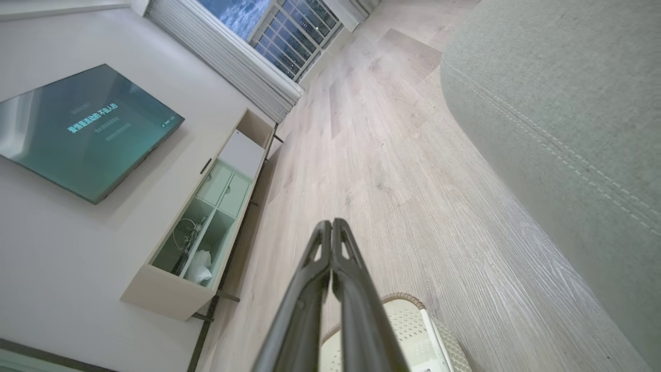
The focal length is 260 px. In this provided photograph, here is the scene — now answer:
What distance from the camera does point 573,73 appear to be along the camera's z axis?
19.1cm

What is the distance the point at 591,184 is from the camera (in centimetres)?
17.4

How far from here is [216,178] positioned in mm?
1761

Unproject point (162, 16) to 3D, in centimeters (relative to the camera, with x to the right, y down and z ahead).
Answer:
(-205.9, -210.3, 307.9)

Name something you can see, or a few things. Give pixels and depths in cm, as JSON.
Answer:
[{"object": "television", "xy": [83, 129], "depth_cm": 156.2}]

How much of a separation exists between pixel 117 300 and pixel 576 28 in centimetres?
179.8

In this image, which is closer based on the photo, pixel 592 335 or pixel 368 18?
pixel 592 335

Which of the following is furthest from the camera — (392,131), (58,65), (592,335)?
(58,65)

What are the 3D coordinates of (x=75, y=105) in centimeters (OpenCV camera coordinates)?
(-167.0, -53.3, 162.0)

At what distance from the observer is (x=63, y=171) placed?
1338 millimetres

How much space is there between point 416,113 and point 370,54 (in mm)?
1297

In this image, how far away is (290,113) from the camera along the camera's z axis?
11.335 ft

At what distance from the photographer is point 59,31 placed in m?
2.054

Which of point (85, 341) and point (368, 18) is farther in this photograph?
point (368, 18)

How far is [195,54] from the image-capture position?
3.362 m

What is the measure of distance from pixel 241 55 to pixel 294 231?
294.2 centimetres

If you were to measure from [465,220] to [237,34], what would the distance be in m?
3.862

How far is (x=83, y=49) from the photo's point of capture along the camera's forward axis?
6.917ft
